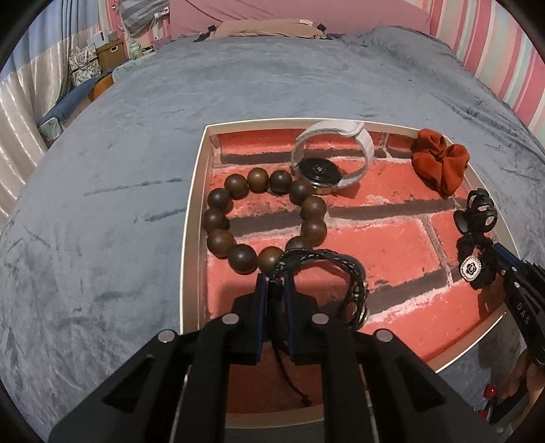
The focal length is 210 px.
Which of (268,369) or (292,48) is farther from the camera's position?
(292,48)

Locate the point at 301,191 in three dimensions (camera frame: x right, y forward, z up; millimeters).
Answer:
(22, 163, 25)

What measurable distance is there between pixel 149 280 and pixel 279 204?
0.121m

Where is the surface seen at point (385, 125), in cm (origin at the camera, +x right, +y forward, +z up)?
(13.4, 20.7, 11.7)

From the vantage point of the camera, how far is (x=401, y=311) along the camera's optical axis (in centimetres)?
12.4

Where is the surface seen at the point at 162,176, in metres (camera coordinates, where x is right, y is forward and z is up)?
(-0.115, 0.193, 0.049)

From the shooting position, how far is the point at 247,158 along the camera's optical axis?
0.206 meters

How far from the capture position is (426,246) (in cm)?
15.3

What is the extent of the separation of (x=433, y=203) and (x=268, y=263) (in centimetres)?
19.1

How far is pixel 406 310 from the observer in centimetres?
12.4

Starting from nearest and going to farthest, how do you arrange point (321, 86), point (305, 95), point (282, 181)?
point (282, 181)
point (305, 95)
point (321, 86)

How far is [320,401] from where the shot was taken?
0.092m

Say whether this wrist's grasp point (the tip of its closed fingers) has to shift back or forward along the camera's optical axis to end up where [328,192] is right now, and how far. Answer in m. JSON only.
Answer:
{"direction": "forward", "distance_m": 0.047}

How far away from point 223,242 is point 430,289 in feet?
0.552

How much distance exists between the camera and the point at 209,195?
15.8 cm

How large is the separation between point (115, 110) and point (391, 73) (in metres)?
0.806

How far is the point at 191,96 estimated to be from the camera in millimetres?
302

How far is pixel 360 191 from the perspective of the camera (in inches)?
7.30

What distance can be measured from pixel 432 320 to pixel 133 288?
0.235 metres

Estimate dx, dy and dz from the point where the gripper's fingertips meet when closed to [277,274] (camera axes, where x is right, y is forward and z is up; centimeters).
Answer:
(0.3, -0.4, 0.3)

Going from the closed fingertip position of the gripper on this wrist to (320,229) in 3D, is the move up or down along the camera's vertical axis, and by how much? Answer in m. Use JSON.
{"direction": "up", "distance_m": 0.030}

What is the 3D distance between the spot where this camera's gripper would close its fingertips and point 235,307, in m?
0.048

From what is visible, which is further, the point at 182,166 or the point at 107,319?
the point at 182,166

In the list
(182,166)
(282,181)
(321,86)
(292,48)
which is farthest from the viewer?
(292,48)

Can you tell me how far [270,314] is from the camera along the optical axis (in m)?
0.113

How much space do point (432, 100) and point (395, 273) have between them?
60.1 centimetres

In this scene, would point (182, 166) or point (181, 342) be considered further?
point (182, 166)
